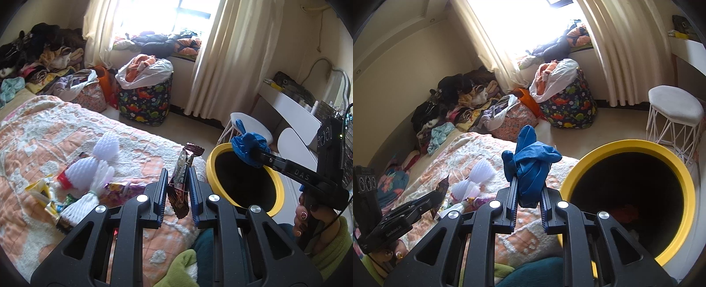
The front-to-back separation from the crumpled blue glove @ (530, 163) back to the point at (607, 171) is 15.6 centimetres.
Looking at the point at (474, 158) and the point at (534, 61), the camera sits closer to the point at (474, 158).
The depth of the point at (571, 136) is 116.6 centimetres.
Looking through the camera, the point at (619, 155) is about 24.6 centimetres away.
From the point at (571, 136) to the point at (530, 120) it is 56.4 centimetres.
